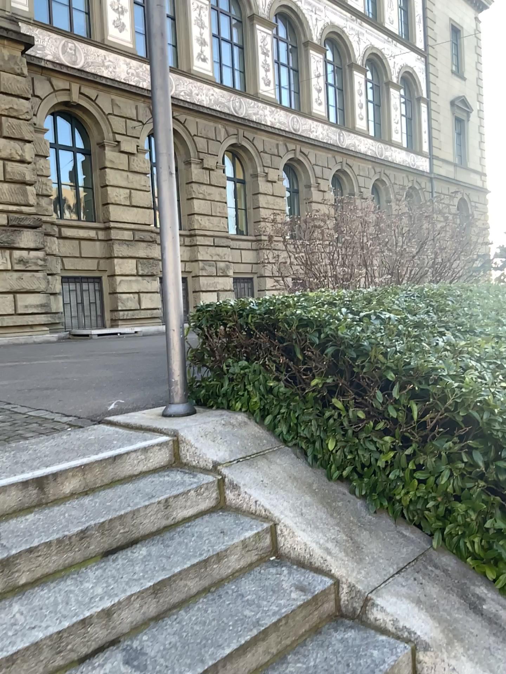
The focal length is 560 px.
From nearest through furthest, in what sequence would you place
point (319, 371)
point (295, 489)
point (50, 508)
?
point (50, 508) < point (295, 489) < point (319, 371)

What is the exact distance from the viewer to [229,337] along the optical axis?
141 inches

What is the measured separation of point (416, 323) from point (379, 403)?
0.65 metres

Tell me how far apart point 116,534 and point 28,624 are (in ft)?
1.83

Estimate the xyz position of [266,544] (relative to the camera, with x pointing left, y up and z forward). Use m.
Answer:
(-0.06, -0.94, 2.45)

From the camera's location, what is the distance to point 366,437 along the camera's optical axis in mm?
2842

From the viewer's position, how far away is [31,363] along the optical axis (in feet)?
16.2

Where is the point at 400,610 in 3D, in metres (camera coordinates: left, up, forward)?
(-0.58, -1.09, 2.18)

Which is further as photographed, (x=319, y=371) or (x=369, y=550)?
(x=319, y=371)

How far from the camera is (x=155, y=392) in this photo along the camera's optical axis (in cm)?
428

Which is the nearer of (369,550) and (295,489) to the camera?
(369,550)

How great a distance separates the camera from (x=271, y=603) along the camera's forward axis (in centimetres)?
210

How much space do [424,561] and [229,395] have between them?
149 cm

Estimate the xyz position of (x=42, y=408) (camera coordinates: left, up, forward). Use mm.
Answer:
(1416, -530, 3781)

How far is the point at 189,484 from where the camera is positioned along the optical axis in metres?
2.62

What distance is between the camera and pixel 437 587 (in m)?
2.34

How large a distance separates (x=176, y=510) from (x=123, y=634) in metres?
0.64

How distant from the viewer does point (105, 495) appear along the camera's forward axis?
8.17ft

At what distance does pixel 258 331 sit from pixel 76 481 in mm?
1426

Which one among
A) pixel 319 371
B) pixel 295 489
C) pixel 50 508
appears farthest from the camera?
pixel 319 371

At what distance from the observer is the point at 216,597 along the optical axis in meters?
2.13

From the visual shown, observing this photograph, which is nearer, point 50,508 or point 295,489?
point 50,508

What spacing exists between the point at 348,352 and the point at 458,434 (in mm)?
690
